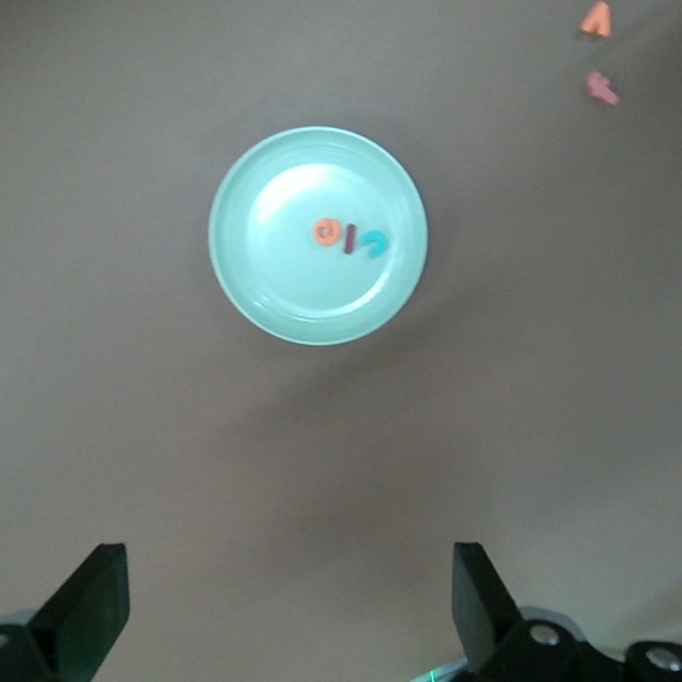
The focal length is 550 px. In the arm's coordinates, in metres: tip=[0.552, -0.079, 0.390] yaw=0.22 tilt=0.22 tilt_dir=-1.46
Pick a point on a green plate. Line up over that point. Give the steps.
Green plate: pixel (317, 223)
Spot straight below the gripper: (324, 290)
Error right in the picture: about -0.005 m
Error up in the picture: about 0.064 m
Picture right, in the arm's axes = (cos(yaw), sin(yaw)) = (cos(0.22), sin(0.22)) = (0.976, 0.218)
Picture up, in the arm's axes = (-sin(yaw), cos(yaw)) = (-0.218, 0.976)
Move = error right * picture right + error up * picture up = -0.005 * (0.976, 0.218) + 0.064 * (-0.218, 0.976) = (-0.019, 0.061) m
New position = tip + move = (0.552, -0.079) + (-0.019, 0.061) = (0.533, -0.018) m
Distance to move = sqrt((-0.019)^2 + 0.061^2) = 0.064 m
Lined up before the move (within 0.02 m)? 0.064 >= 0.02, so no
